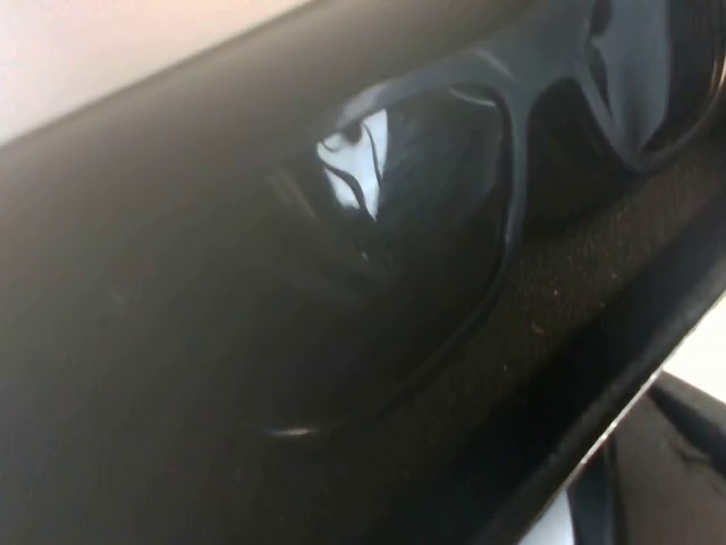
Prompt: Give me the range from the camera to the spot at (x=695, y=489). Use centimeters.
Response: 8.0 cm

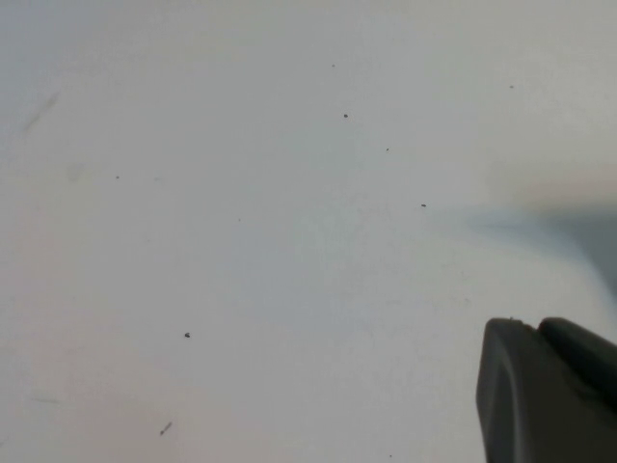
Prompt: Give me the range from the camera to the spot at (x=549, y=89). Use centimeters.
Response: 39.2 cm

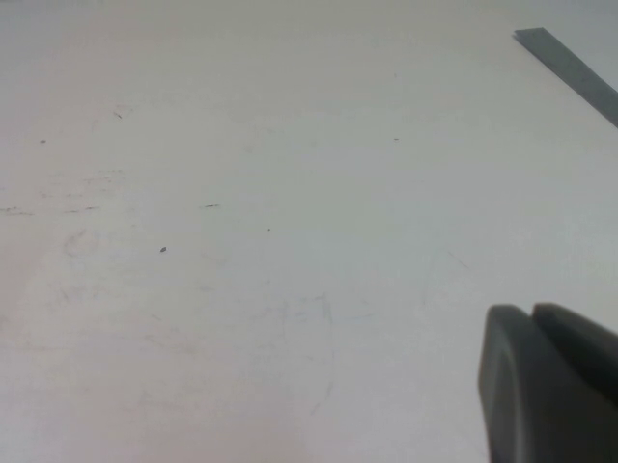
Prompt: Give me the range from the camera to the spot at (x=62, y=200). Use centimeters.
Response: 38.3 cm

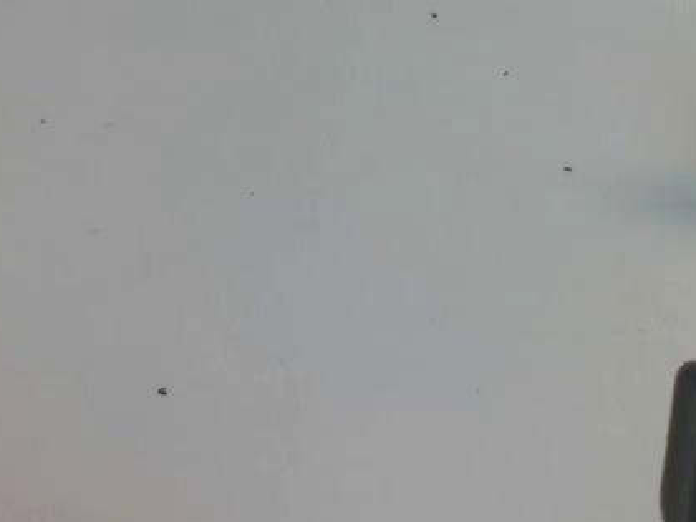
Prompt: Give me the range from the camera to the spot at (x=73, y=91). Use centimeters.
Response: 36.1 cm

